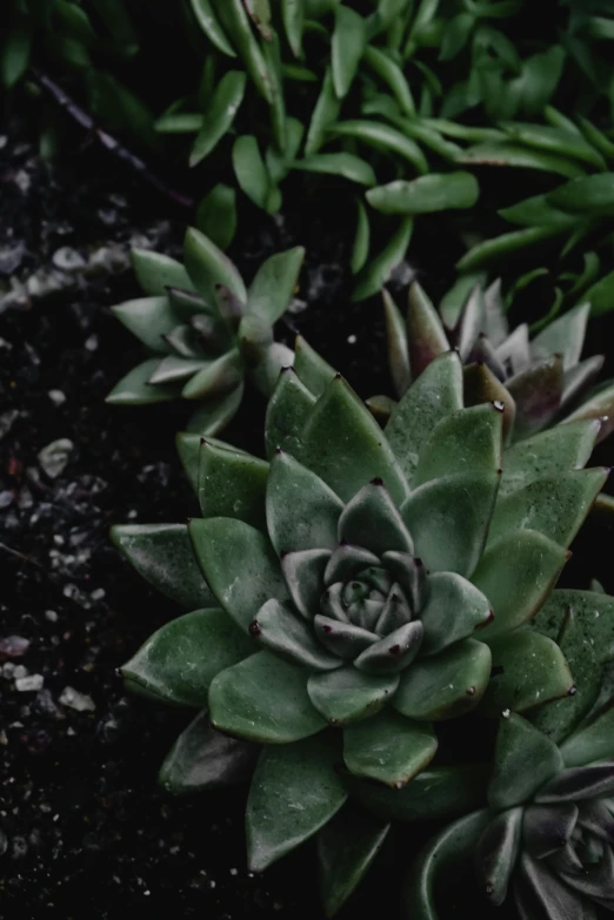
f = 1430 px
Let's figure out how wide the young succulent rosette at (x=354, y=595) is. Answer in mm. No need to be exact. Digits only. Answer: 131
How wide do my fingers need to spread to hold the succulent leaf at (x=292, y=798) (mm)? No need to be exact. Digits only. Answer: 23
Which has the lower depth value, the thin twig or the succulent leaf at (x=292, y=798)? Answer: succulent leaf
